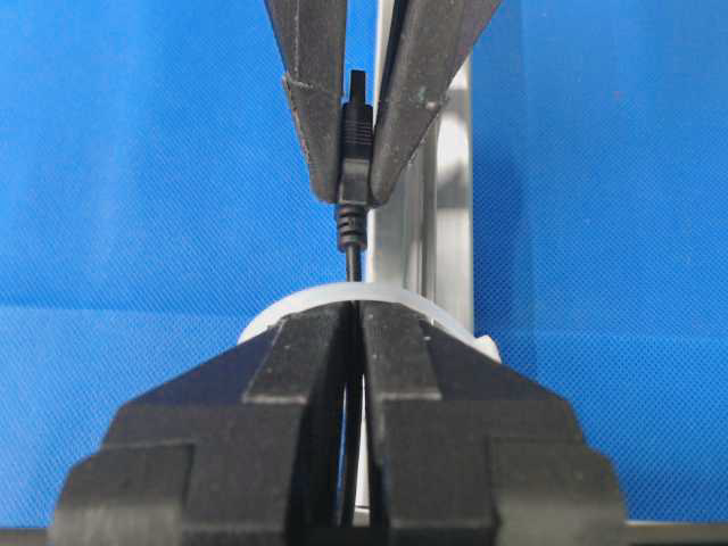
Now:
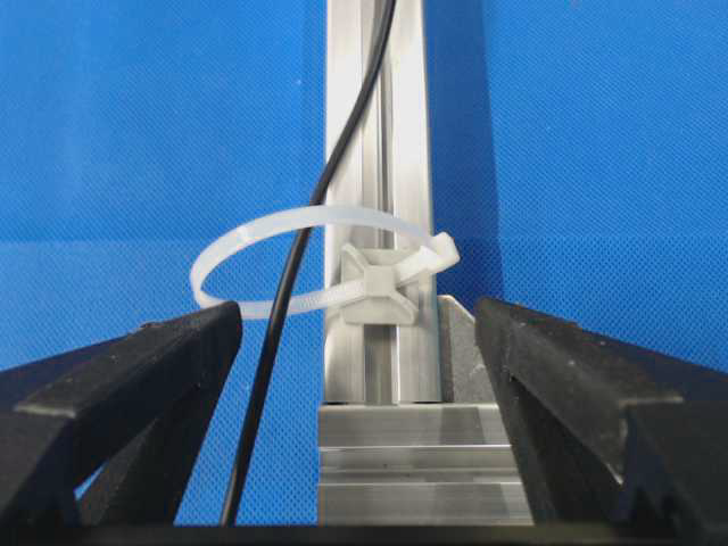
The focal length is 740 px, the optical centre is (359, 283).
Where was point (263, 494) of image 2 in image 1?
out of view
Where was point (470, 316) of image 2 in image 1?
hidden
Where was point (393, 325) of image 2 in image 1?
hidden
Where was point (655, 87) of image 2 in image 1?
[696, 184]
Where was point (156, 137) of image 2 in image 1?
[191, 206]
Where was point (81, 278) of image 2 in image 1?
[108, 348]
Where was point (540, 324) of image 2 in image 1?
on the gripper
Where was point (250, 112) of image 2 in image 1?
[287, 186]
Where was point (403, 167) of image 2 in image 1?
[445, 261]
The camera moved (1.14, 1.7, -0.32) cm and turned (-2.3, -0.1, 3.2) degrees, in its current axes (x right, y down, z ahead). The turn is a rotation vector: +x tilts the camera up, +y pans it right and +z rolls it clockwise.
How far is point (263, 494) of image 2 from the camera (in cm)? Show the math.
Match in image 1: out of view, so can't triangulate
Depth ≈ 20.4 cm
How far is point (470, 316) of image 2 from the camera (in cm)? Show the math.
Match in image 1: hidden, so can't triangulate
Depth ≈ 19.7 cm
